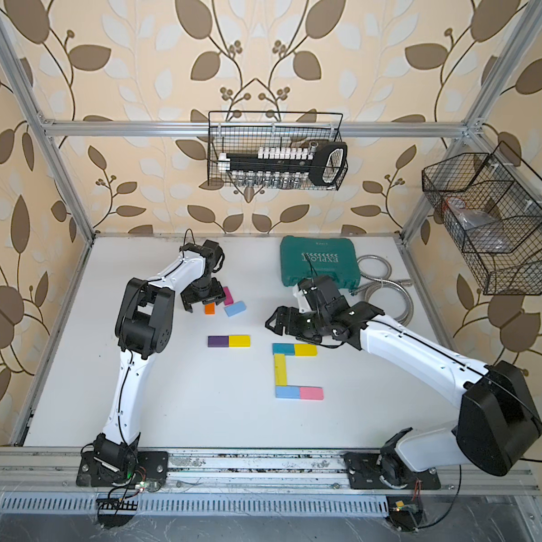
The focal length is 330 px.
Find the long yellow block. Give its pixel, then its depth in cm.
(281, 359), 91.9 cm
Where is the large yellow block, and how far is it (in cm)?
(240, 340), 95.0 cm
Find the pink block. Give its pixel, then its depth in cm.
(307, 393), 85.2 cm
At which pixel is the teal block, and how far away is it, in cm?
(277, 349), 94.2 cm
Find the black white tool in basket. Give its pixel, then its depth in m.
(325, 163), 0.854 m
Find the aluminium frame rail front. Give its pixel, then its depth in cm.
(11, 469), 76.6 cm
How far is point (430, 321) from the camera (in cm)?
101.3
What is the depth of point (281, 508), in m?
0.703
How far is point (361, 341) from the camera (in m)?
0.586
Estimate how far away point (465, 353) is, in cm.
96.1
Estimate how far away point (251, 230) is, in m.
1.257
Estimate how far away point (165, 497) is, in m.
0.718
